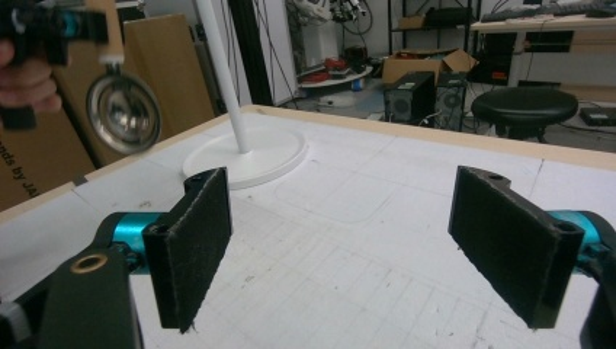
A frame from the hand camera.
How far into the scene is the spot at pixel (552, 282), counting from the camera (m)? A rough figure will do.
Roughly 0.06 meters.
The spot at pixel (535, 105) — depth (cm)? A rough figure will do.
Roughly 106 centimeters.
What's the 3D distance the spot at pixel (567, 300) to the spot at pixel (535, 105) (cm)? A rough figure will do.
Roughly 106 centimeters.
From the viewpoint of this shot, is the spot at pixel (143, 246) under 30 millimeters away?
No.
